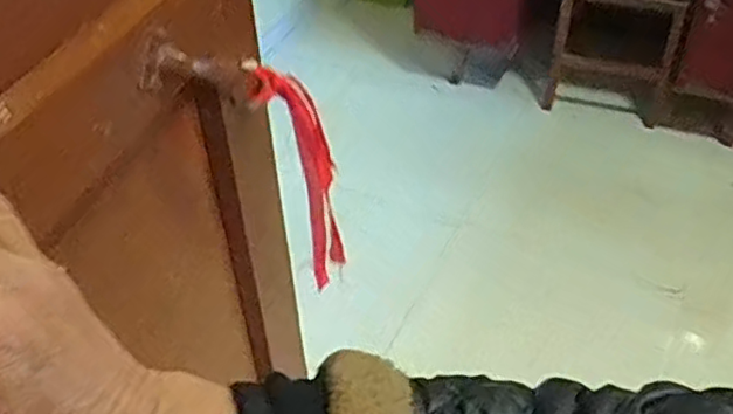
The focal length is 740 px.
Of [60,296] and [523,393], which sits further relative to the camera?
[523,393]

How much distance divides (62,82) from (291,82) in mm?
164

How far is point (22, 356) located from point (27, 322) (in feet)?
0.040

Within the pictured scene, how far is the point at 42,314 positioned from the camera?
0.276 m

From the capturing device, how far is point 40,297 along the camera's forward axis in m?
0.280

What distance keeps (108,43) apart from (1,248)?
15.2 cm

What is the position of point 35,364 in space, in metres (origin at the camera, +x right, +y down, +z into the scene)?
(-0.119, 0.056, 0.267)

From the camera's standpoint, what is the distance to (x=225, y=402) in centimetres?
30.7

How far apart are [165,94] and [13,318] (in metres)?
0.195

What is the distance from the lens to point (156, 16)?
0.419m

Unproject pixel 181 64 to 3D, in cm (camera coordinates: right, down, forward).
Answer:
(-10.5, -8.1, 42.3)

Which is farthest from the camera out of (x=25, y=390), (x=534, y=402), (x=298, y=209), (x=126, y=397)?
(x=298, y=209)

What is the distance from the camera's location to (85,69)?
1.295ft

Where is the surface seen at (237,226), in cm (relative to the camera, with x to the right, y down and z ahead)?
(-9.9, 1.5, 57.3)

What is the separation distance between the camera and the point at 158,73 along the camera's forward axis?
42.2 cm

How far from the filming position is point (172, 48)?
16.62 inches

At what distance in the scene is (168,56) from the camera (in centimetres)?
42.0

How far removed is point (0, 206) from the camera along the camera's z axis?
282 mm

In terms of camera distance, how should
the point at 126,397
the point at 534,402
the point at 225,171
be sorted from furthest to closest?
1. the point at 225,171
2. the point at 534,402
3. the point at 126,397

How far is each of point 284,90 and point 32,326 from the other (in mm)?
278

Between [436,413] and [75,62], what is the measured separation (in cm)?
25.6

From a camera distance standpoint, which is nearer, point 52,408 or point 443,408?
point 52,408

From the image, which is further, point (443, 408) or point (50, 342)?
point (443, 408)
